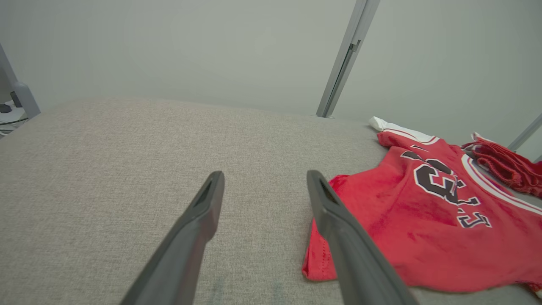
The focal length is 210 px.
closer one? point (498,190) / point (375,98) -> point (498,190)
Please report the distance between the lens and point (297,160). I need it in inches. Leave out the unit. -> 11.8
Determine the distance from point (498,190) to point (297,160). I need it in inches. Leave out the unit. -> 13.2
